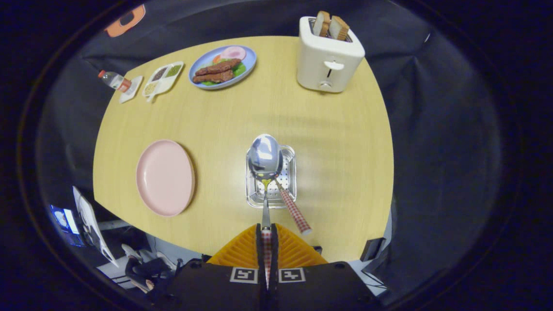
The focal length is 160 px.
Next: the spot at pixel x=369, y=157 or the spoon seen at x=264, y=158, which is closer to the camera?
The spoon seen at x=264, y=158.
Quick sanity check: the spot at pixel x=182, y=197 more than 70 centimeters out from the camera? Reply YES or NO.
NO.
